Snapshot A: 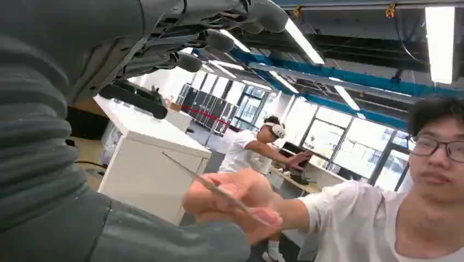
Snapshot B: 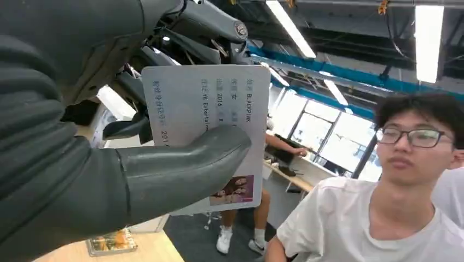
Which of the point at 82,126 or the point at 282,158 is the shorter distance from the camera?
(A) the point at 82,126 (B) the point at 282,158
A
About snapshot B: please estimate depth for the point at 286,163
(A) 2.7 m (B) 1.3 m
A
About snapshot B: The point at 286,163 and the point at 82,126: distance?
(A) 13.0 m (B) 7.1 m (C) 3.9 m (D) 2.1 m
D
